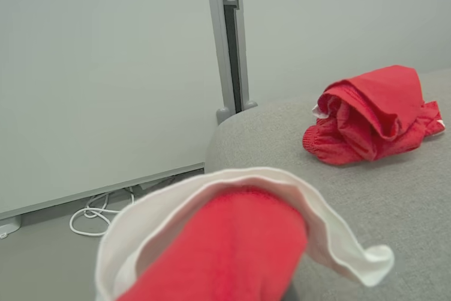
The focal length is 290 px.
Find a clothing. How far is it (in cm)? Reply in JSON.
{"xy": [376, 120], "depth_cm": 27.9}
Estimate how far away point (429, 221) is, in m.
0.263
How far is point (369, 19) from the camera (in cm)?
74.7
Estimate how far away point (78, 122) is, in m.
0.712
